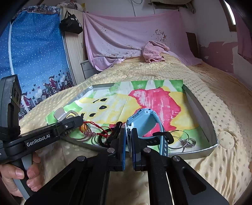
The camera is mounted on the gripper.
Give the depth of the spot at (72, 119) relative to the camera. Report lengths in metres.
about 0.143 metres
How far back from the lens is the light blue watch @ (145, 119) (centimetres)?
about 14.7 centimetres
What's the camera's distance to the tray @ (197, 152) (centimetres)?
about 9.4 centimetres
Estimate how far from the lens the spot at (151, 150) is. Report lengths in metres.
about 0.077 metres
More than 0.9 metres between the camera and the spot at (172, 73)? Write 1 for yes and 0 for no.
0
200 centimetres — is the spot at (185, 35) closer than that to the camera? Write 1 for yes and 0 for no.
1
